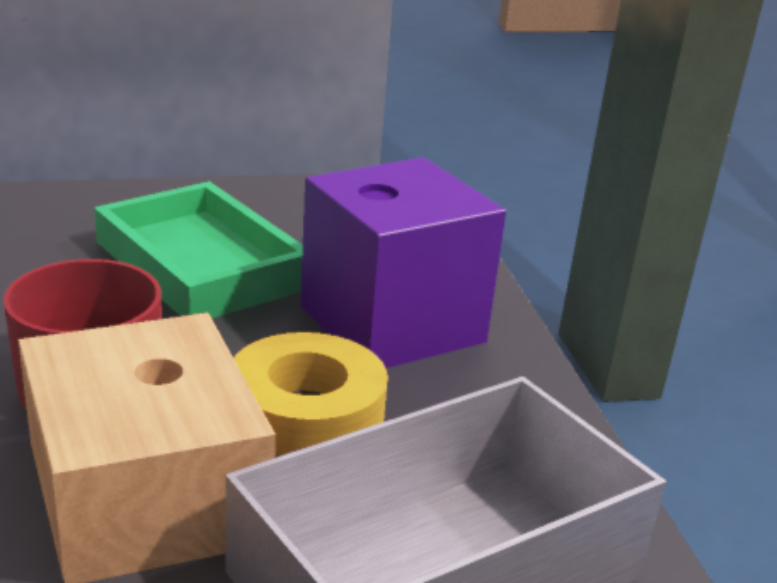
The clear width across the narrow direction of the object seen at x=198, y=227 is 57 millimeters.
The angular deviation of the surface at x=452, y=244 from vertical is 0 deg.
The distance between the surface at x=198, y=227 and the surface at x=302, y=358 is 154 millimeters.
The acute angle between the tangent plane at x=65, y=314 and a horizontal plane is 89 deg.
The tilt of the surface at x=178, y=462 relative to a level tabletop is 90 deg.
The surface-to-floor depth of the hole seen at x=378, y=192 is 3 millimeters.
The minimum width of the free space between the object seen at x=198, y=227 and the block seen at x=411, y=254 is 11 millimeters.
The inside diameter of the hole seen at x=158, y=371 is 17 millimeters.
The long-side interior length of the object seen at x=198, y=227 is 89 millimeters.
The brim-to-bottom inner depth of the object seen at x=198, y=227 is 14 millimeters.
